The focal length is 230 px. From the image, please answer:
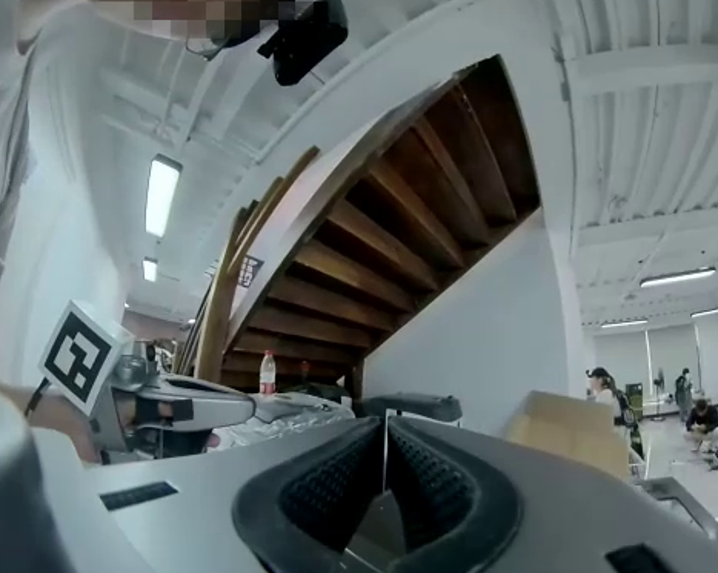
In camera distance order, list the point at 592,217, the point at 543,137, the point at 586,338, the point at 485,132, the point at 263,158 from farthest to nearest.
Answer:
1. the point at 586,338
2. the point at 592,217
3. the point at 263,158
4. the point at 485,132
5. the point at 543,137

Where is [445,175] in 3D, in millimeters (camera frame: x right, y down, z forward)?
(429, -579, 1084)

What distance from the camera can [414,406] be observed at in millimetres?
1261

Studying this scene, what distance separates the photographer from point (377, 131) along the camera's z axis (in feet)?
2.974

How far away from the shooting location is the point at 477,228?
1.447 meters

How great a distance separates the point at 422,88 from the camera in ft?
2.566

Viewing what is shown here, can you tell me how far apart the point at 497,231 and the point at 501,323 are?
2.362 ft

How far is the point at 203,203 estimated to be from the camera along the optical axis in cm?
194.7

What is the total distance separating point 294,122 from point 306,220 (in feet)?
1.654

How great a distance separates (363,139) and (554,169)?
1076 mm

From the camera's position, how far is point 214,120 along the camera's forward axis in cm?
97.3

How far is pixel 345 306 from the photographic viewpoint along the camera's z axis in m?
1.642

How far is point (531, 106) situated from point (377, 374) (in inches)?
87.01

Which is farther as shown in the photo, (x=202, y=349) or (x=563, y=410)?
(x=202, y=349)

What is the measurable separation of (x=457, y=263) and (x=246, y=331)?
1.615 m

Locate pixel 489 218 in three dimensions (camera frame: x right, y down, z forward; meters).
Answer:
(0.974, -0.529, 1.552)

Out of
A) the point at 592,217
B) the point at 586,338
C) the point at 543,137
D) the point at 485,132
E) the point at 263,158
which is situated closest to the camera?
the point at 543,137

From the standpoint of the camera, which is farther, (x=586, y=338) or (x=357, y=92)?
(x=586, y=338)

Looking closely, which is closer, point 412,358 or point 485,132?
point 485,132

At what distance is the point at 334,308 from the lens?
1578 millimetres

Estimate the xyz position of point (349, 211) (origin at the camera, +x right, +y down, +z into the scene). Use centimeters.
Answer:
(-5.1, -38.1, 115.4)

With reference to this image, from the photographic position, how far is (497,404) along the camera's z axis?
134.2 centimetres

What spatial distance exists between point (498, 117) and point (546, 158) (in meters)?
0.344
